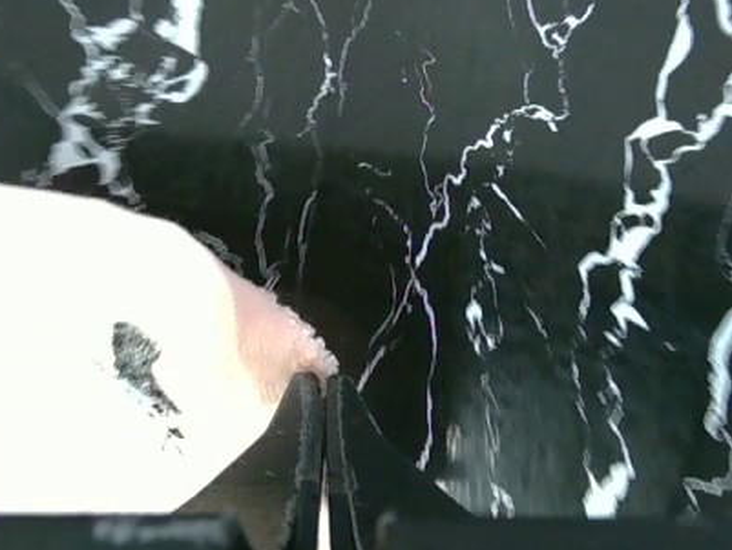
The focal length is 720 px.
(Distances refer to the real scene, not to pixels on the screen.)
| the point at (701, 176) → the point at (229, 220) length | 182 millimetres |
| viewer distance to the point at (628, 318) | 272 millimetres |
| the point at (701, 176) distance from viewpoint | 276 millimetres |
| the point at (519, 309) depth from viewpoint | 275 millimetres |
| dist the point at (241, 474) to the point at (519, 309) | 199 millimetres |
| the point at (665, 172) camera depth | 277 millimetres |
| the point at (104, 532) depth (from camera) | 33 millimetres |
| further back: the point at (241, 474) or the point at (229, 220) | the point at (229, 220) |
